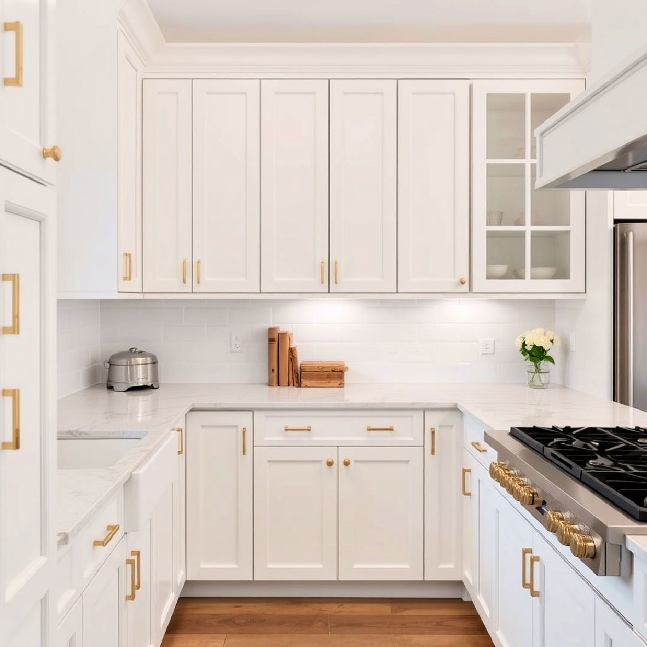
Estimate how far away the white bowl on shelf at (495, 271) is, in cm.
299.6
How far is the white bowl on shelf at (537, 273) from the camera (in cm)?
301.6
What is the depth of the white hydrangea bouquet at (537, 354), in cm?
307.8
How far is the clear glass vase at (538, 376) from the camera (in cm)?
312.9
